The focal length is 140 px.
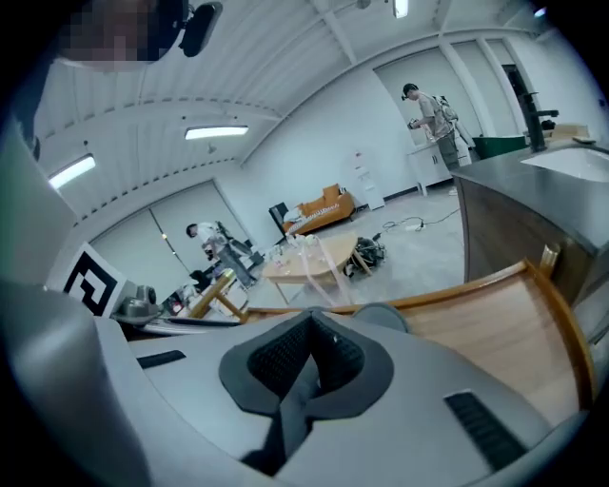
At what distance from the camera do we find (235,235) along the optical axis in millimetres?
3437

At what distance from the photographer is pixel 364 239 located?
130.6cm

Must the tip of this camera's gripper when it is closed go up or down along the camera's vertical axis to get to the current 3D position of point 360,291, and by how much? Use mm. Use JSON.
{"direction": "down", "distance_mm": 353}

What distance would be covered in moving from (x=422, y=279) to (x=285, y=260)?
3.683 feet

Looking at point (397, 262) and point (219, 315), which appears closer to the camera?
point (397, 262)

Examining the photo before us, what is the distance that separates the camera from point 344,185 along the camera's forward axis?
291.8 centimetres

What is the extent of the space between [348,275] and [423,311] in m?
1.222

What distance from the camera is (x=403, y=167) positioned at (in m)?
2.219

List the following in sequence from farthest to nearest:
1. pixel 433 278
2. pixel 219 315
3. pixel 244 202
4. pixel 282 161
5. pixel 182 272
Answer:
pixel 244 202 > pixel 282 161 > pixel 182 272 > pixel 219 315 > pixel 433 278

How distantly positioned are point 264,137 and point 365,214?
115.28 inches

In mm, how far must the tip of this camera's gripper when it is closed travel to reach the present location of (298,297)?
1505

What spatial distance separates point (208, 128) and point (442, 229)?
3170mm

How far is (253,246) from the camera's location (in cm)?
368.1

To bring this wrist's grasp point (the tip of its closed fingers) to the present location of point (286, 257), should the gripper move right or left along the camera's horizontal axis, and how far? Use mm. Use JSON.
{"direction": "left", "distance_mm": 241}

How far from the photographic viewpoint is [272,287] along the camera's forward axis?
6.565 ft

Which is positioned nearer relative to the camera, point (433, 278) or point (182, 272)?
point (433, 278)

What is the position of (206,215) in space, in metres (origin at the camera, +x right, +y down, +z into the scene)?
(-2.534, -0.655, 2.933)

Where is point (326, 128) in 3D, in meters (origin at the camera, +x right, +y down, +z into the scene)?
(0.279, -2.279, 2.426)

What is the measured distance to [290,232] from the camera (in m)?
3.402

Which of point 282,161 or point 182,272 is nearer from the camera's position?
point 182,272

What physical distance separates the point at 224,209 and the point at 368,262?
3599 mm

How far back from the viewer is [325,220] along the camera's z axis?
2863 millimetres

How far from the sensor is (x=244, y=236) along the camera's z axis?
3.613 m

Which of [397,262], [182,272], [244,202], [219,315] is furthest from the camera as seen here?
[244,202]

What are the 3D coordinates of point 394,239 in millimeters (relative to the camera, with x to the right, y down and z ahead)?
(908, -42, 1481)

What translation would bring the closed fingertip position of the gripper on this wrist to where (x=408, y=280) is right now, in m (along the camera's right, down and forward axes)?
(0.729, 0.227, 0.847)

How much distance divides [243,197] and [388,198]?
3.554 metres
